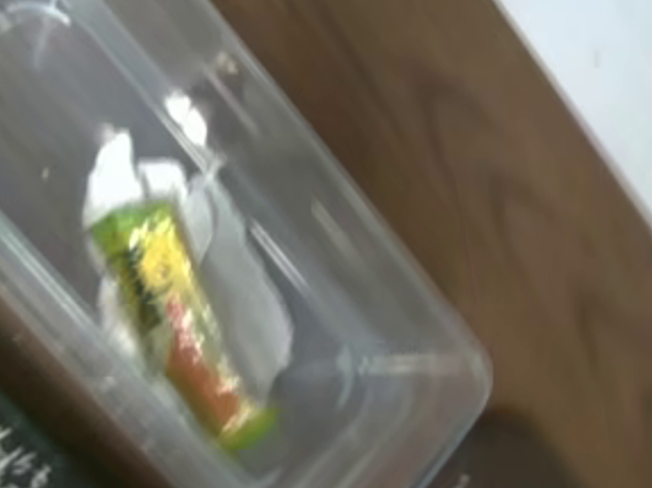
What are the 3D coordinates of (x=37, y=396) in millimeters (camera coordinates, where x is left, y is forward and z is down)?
(145, 365, 77)

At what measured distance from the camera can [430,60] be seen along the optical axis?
1.695ft

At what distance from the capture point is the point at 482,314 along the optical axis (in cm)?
50.0

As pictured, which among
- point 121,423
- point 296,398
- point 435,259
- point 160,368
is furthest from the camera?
point 435,259

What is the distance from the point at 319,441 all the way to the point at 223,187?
0.156m

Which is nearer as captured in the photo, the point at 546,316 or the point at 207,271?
the point at 207,271

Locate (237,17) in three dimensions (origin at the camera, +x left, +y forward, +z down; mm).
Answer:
(54, 455, -138)

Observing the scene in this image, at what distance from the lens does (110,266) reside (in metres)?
0.356

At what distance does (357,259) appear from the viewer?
39.5 centimetres

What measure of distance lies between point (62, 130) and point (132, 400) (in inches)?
5.83

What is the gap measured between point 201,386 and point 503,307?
9.29 inches

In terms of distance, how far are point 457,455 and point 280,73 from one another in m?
0.266

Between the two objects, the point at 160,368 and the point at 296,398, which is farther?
the point at 296,398

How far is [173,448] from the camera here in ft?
1.273

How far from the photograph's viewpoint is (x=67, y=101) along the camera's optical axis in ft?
1.302

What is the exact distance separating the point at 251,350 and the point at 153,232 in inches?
3.39

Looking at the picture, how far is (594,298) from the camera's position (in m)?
0.549

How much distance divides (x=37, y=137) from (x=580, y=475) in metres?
0.417

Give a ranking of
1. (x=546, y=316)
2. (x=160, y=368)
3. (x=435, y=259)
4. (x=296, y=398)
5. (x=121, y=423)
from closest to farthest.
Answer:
1. (x=160, y=368)
2. (x=121, y=423)
3. (x=296, y=398)
4. (x=435, y=259)
5. (x=546, y=316)

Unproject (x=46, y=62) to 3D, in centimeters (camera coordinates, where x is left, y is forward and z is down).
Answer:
(14.9, 39.6, -9.7)

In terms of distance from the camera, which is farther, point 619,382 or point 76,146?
point 619,382

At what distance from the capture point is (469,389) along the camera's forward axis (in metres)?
0.364

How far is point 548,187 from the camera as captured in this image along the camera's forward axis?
0.546 m
